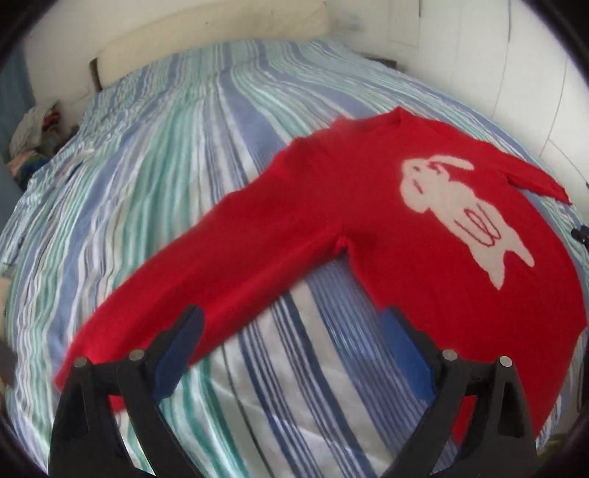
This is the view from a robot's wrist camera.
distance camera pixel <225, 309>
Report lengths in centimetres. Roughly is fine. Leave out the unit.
15
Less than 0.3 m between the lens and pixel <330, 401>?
yep
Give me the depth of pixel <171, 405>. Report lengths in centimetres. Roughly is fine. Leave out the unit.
11
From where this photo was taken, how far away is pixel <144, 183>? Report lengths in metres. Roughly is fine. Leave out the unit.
0.27
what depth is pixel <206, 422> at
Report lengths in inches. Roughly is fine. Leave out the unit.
4
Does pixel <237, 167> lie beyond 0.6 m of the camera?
nope
